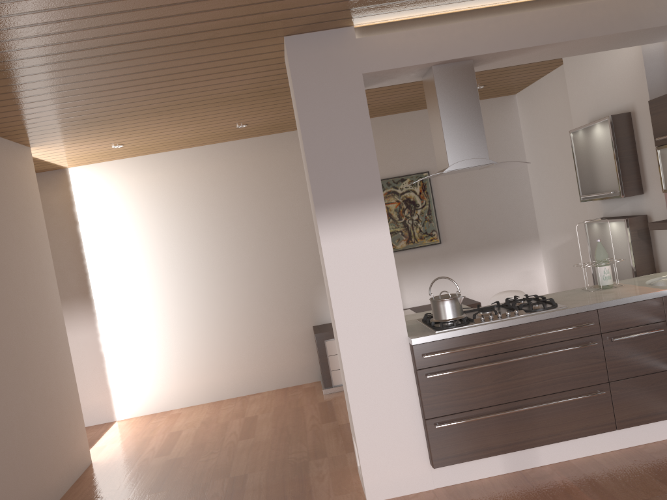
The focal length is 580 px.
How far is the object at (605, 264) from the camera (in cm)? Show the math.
Opposite edges: (598, 239), (606, 288)
Physical size ~ 31.7 cm
Apparent size = sqrt((606 - 598)**2 + (288 - 239)**2) = 50 px
Distance = focal length * physical size / apparent size = 580 * 31.7 / 50 = 367.7 cm
